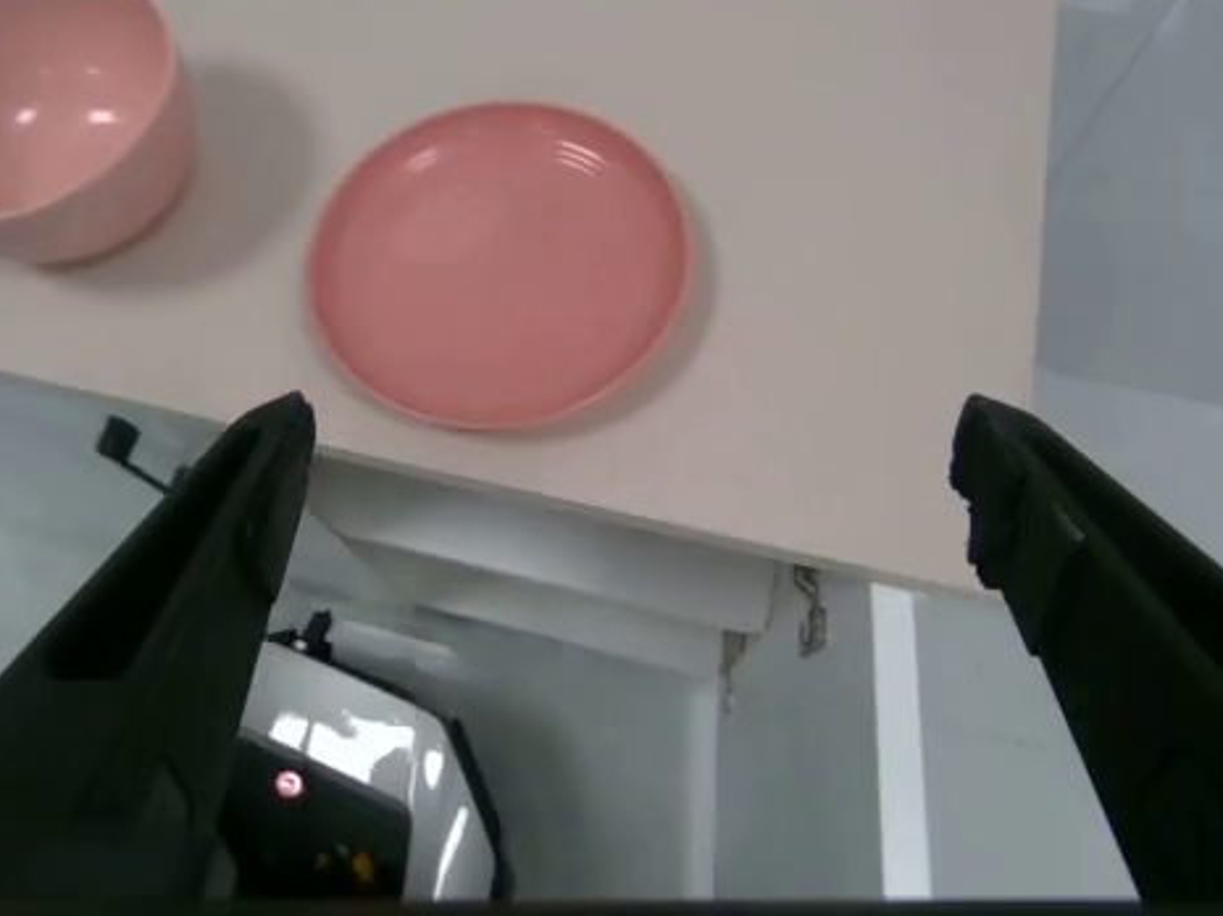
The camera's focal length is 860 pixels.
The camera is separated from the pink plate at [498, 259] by 40.8 centimeters.
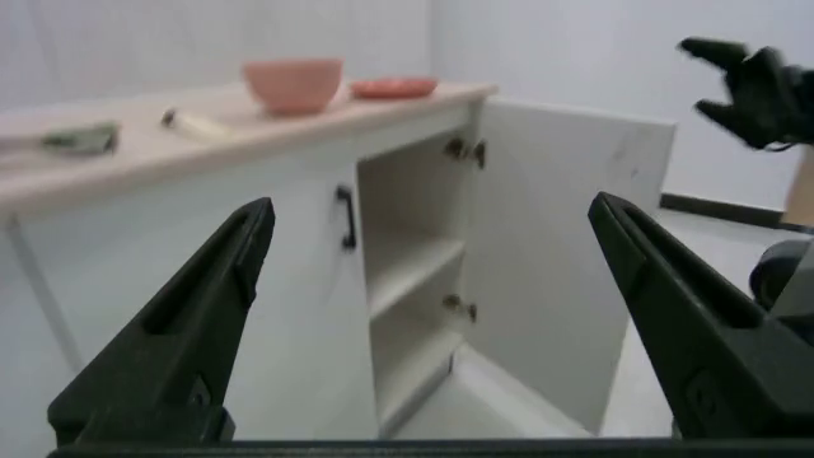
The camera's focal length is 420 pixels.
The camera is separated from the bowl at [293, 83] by 56.9 centimeters.
